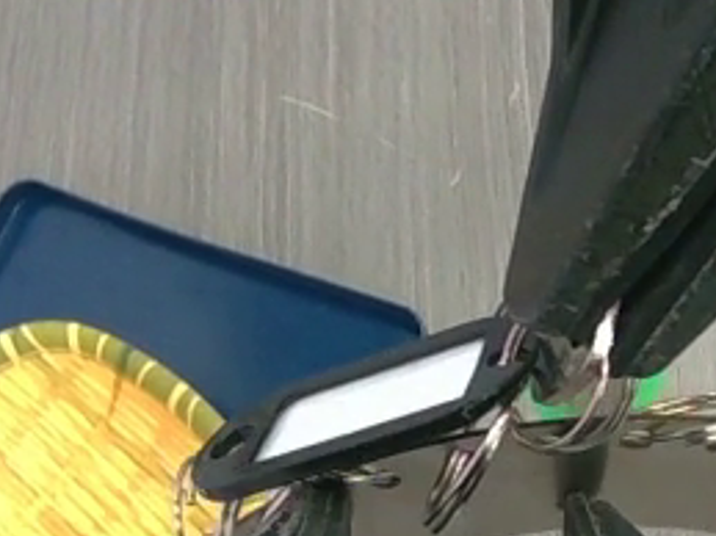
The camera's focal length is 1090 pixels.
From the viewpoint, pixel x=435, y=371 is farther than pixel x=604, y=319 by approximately 22 mm.
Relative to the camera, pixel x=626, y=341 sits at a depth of 108 mm.
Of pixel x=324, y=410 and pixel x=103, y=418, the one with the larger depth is pixel x=103, y=418.
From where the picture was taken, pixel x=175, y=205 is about 512 mm away.
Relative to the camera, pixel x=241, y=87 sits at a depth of 532 mm.
